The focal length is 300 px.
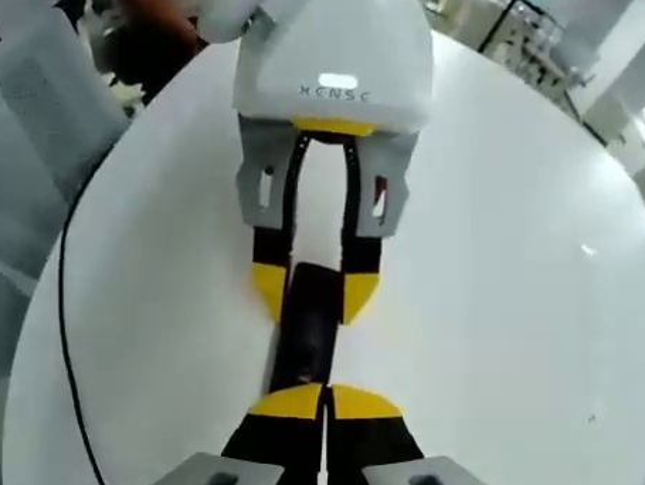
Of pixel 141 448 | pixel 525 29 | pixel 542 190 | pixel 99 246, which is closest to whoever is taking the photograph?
pixel 141 448

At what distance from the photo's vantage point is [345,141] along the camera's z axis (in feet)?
0.480

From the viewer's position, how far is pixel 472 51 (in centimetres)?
49.4

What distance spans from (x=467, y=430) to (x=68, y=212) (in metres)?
0.391

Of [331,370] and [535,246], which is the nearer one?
[331,370]

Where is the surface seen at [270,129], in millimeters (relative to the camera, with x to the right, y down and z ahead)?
(-26, -56, 140)

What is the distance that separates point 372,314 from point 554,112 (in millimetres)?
680

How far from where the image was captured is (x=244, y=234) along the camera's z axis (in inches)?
8.78

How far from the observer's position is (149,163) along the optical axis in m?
0.229

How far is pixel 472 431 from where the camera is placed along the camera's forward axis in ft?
0.634

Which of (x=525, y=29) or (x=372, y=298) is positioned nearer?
(x=372, y=298)

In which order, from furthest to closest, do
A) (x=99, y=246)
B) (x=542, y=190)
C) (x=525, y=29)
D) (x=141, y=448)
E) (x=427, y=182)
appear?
(x=525, y=29) → (x=542, y=190) → (x=427, y=182) → (x=99, y=246) → (x=141, y=448)

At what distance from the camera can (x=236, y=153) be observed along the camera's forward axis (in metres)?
0.251

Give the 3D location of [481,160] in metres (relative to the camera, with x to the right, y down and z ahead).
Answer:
(0.197, -0.100, 0.324)

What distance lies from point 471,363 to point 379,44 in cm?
24.2

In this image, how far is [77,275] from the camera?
0.581 ft

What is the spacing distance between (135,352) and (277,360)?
0.335ft

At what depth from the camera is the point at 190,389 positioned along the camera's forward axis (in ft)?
0.558

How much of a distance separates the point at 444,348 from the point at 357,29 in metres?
0.227

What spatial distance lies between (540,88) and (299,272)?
9.854 feet

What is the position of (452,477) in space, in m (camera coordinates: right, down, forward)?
(0.028, 0.051, 0.045)

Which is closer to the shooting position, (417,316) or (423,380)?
(423,380)

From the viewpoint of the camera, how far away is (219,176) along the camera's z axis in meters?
0.238
